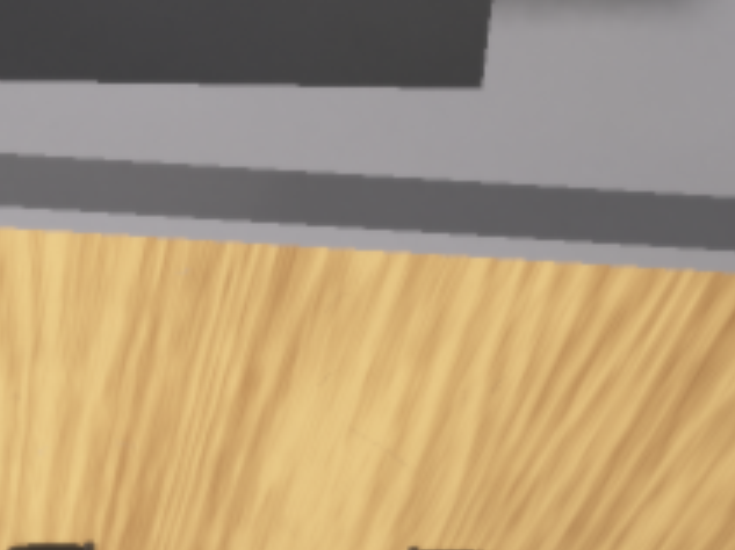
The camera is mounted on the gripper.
What's the distance from my viewpoint to the tray located at x=625, y=5? Don't use digits. Two hundred thirty-eight millimetres
Compute the depth of the surface at x=120, y=290 in camera coordinates. Don't use digits. Two hundred eighty-four millimetres
How far off is the surface at x=597, y=489 from whoever took this picture? Don't use digits. Three hundred twenty-six millimetres
depth check: the surface at x=217, y=527 vs the surface at x=579, y=311, which is farther The surface at x=217, y=527
whats closer to the camera the surface at x=548, y=53 or the surface at x=447, y=363 The surface at x=548, y=53
how far is it the tray located at x=625, y=5 to the surface at x=548, y=53
Don't use digits. Fifteen millimetres
